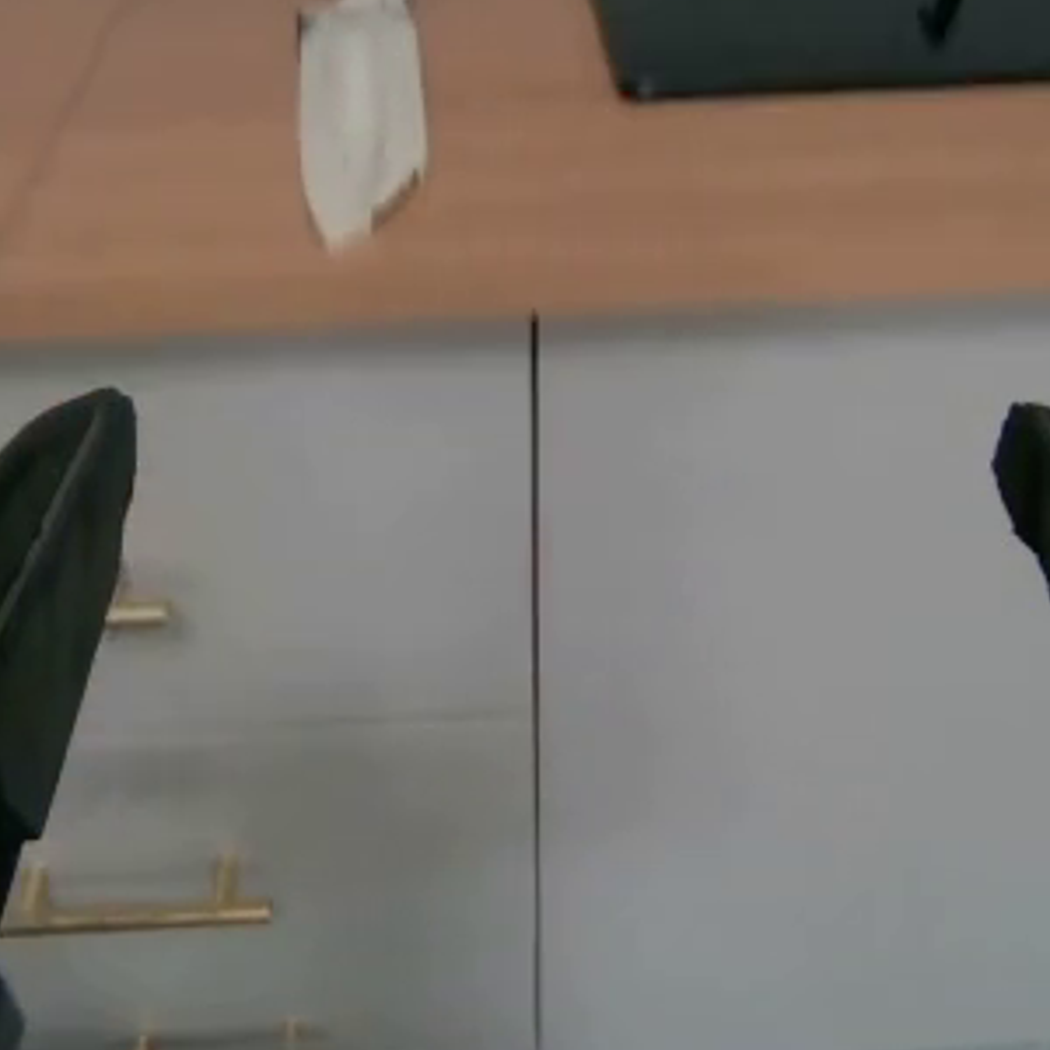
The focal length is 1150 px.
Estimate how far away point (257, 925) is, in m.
0.673
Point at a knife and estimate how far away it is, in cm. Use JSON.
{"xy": [362, 127], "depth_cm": 34.4}
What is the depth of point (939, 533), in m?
0.444
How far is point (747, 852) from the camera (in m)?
0.654
